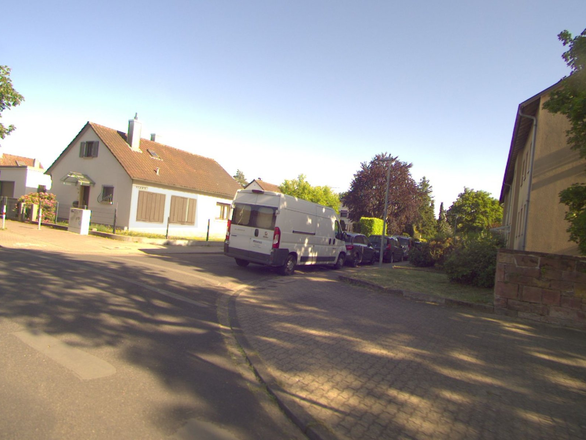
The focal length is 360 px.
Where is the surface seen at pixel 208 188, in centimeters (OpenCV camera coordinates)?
(-573, -206, 2503)

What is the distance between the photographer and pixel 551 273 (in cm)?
720

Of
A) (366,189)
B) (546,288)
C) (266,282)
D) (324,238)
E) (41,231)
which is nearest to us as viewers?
(546,288)

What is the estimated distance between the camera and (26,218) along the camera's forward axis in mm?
22370

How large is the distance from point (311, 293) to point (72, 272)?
515 cm

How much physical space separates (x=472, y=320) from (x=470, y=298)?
1.48 metres

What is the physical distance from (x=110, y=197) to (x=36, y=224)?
3.68 meters

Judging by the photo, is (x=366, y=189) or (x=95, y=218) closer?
(x=95, y=218)

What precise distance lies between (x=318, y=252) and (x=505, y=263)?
6.39 meters

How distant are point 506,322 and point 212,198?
2115cm

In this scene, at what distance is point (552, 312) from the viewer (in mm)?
7136

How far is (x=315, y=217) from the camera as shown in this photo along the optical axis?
41.2 ft

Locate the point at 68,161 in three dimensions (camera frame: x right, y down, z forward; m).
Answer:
(-14.43, -3.61, 23.96)

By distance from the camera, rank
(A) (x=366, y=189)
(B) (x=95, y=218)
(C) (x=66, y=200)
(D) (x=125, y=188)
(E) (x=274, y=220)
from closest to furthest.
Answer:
(E) (x=274, y=220), (D) (x=125, y=188), (B) (x=95, y=218), (C) (x=66, y=200), (A) (x=366, y=189)

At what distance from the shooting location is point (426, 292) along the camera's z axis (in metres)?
8.76

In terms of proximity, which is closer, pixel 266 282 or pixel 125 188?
pixel 266 282

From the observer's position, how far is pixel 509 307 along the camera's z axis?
7582 millimetres

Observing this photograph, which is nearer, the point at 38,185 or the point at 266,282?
the point at 266,282

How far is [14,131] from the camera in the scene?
15568mm

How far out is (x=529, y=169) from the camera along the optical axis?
16.4m

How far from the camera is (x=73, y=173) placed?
77.2 feet

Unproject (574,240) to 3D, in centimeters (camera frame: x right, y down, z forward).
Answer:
(869, 60, 1080)

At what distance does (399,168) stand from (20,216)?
41.9 metres
